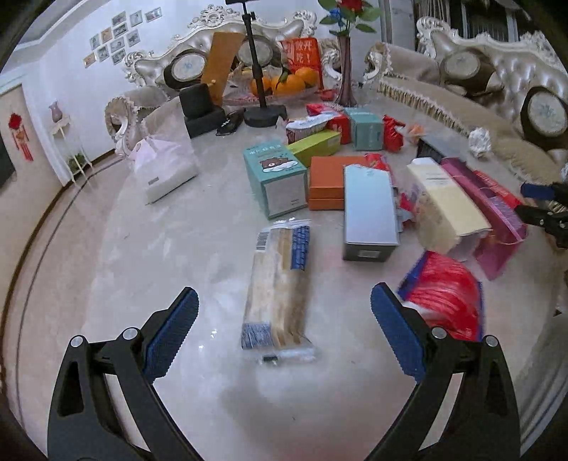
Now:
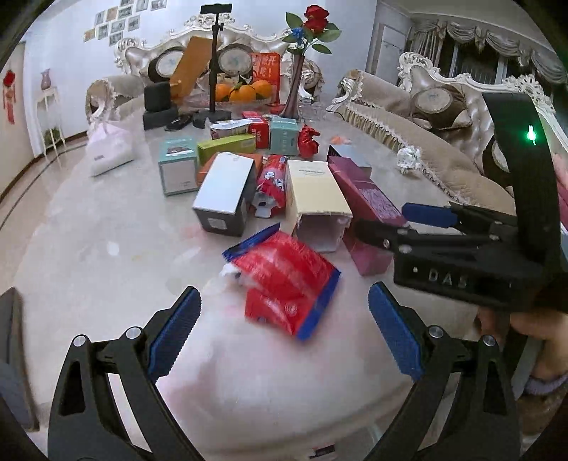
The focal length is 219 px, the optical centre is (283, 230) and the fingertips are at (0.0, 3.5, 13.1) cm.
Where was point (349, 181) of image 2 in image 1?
[475, 188]
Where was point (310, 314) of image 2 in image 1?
[479, 334]
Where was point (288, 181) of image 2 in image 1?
[419, 193]
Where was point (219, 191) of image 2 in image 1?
[369, 218]
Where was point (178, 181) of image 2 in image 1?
[286, 201]
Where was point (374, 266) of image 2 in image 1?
[500, 268]
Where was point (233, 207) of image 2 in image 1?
[394, 238]
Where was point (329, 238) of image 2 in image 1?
[462, 248]
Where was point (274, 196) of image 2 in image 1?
[407, 208]
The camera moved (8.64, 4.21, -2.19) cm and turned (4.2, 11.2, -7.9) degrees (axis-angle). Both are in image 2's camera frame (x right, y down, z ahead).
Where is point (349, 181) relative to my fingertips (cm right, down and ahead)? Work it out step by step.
Same point in image 1: (475, 188)
Lens distortion: too large to triangulate
Depth ≈ 19.4 cm
Right of the camera ≈ 6.1 cm
Down from the camera ≈ -4.6 cm
Offset = (right, down, depth) − fingertips = (6.1, -4.6, 19.4) − (0.0, 3.5, 13.1) = (6.1, -8.1, 6.3) cm
Would the fingertips close on that exact spot? no
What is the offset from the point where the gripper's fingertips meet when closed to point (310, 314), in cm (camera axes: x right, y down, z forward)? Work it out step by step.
Same point in image 1: (479, 334)
Lens distortion: too large to triangulate
Depth ≈ 12.9 cm
Right of the camera ≈ 1.7 cm
Down from the camera ≈ 5.2 cm
Offset = (right, down, depth) − fingertips = (1.7, 5.2, 12.9) − (0.0, 3.5, 13.1) = (1.7, 1.7, -0.2) cm
Would the fingertips close on that exact spot? maybe
